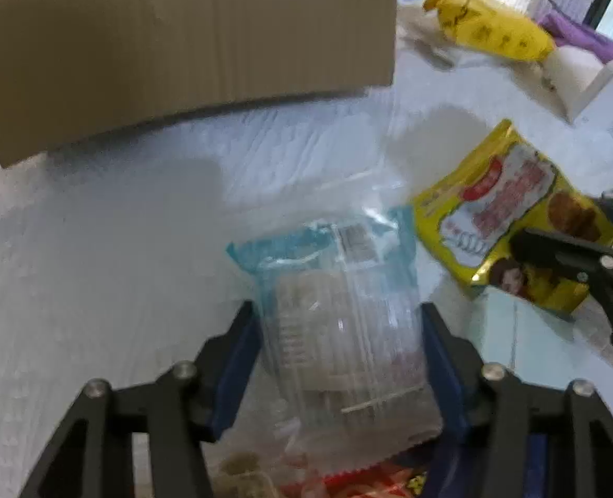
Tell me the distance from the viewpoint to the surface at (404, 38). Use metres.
0.248m
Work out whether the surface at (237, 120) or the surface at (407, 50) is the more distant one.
The surface at (407, 50)
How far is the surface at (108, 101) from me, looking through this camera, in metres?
0.136m
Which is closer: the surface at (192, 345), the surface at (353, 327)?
The surface at (353, 327)
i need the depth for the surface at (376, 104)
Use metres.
0.200m
